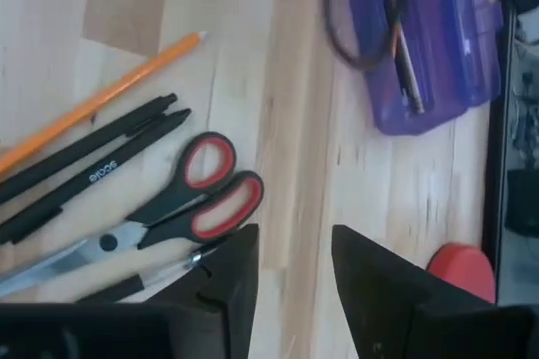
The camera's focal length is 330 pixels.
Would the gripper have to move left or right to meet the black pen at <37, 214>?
The lateral correction needed for the black pen at <37, 214> is to the left.
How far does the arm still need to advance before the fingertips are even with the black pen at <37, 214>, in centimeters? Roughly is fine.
Moving straight along its axis, the tool tip reaches the level of the black pen at <37, 214> after 7 centimeters.
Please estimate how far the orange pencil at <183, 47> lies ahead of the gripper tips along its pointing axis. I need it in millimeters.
In the gripper's forward direction, the gap from the tips to the orange pencil at <183, 47> measures 155 millimeters.
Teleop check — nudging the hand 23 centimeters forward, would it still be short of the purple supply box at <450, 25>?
Yes.
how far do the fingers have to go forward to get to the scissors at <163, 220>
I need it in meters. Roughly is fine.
Moving straight along its axis, the tool tip reaches the level of the scissors at <163, 220> after 0.10 meters.
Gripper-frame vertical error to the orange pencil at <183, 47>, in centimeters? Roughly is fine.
The up/down move of the end effector in its own frame that lines it up with the orange pencil at <183, 47> is 6 centimeters up.
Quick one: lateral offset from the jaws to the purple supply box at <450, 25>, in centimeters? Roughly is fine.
To line the gripper up with the purple supply box at <450, 25>, it needs to move 20 centimeters to the right.
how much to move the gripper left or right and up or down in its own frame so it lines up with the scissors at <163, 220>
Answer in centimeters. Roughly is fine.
Aligning the claw with the scissors at <163, 220> in gripper coordinates takes 8 centimeters to the left and 5 centimeters down.
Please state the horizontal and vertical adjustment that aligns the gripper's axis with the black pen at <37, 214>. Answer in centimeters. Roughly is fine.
In the tool frame, pointing the fingers straight at the black pen at <37, 214> calls for a shift of 14 centimeters to the left and 3 centimeters down.
